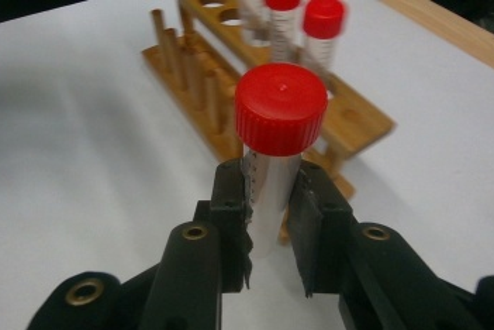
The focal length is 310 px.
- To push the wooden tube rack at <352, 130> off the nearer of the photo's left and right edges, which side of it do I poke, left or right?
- left
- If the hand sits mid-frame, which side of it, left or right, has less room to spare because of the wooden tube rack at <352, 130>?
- right
